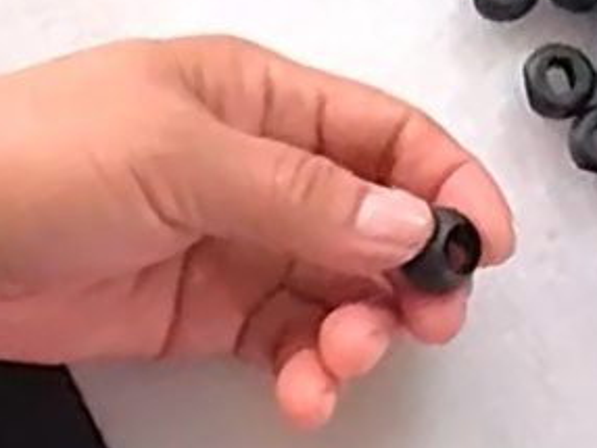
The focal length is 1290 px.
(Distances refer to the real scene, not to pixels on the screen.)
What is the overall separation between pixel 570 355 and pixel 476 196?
0.058 meters

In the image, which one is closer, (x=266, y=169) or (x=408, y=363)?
(x=266, y=169)

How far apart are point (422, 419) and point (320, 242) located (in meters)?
0.071

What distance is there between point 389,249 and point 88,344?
0.075 meters

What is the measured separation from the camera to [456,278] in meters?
0.272

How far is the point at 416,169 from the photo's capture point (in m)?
0.286

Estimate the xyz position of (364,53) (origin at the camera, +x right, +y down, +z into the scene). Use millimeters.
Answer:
(16, -43, 322)

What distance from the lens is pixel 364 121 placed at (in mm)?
288

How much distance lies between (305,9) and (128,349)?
0.095m

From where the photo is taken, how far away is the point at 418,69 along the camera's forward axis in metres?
0.321

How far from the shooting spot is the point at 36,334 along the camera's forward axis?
288 mm

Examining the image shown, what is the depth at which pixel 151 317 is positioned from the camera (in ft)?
0.972

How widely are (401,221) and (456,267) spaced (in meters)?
0.017

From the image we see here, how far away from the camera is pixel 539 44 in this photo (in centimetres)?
31.6

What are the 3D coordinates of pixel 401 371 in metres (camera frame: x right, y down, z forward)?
(0.025, 0.036, 0.313)

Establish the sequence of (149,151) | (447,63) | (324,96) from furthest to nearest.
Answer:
(447,63)
(324,96)
(149,151)

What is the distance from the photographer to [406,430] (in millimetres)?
314

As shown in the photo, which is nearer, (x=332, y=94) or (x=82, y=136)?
(x=82, y=136)

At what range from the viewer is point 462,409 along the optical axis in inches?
12.35

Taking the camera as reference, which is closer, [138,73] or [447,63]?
[138,73]

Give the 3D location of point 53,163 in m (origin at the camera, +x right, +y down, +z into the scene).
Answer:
(-0.048, -0.012, 0.256)

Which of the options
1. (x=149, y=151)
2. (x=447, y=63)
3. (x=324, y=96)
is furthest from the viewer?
(x=447, y=63)

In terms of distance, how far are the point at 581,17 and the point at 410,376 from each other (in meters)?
0.097
